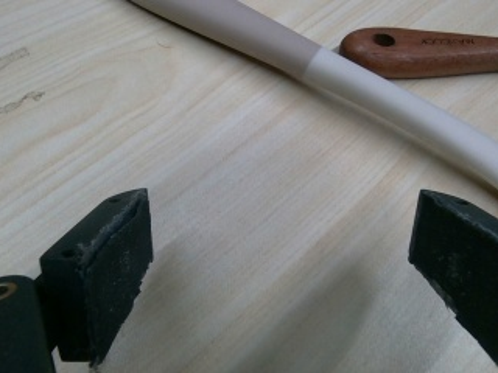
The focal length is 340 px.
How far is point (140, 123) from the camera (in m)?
0.13
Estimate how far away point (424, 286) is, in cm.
11.2
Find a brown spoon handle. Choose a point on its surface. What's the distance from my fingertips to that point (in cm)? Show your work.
Where the fingertips would meet: at (280, 209), depth ≈ 11.4 cm
Brown spoon handle: at (399, 52), depth ≈ 14.3 cm
Ahead = object depth − fingertip depth = 14.3 − 11.4 = 2.9 cm
Right of the fingertips ≈ 5.3 cm
Down from the fingertips ≈ -6.5 cm
Distance = √(ahead² + right² + down²) = √(2.9² + 5.3² + (-6.5)²) = 8.9 cm
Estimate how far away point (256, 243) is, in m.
0.12
